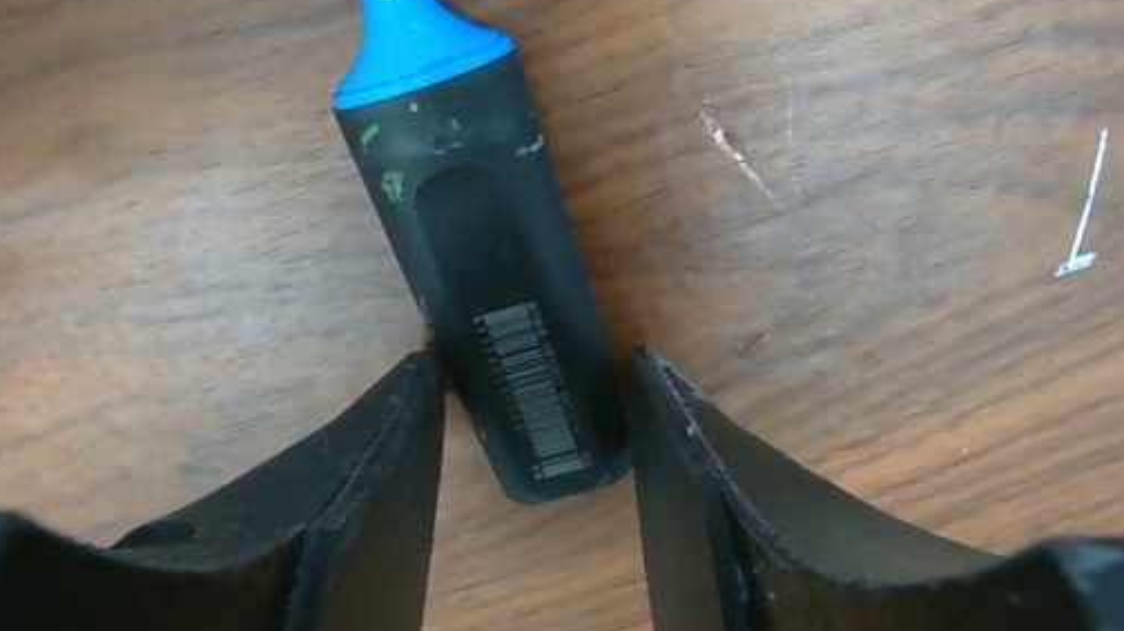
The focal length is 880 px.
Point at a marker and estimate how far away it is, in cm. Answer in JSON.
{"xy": [469, 230], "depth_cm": 12.7}
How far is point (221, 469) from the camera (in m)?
0.163
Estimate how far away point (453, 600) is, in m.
0.173
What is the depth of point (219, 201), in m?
0.143
